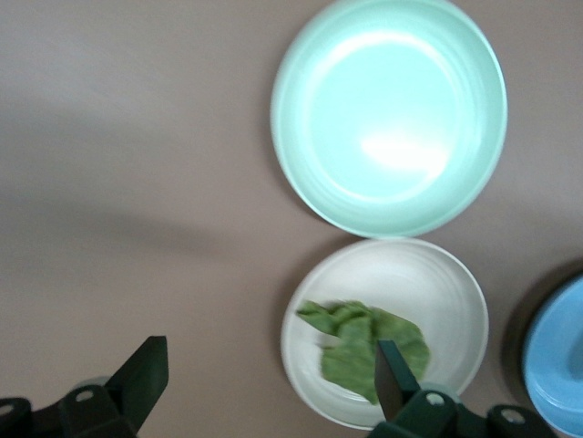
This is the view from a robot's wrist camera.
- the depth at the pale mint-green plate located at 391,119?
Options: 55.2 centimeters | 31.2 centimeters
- 31.2 centimeters
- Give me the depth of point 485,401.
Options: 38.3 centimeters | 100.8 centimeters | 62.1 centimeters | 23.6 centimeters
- 38.3 centimeters
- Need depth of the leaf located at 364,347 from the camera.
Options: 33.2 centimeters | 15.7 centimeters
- 33.2 centimeters
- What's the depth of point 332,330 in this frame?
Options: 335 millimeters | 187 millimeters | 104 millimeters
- 335 millimeters
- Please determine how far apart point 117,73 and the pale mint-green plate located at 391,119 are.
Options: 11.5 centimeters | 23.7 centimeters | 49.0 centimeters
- 23.7 centimeters
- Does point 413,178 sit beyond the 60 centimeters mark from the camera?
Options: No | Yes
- No
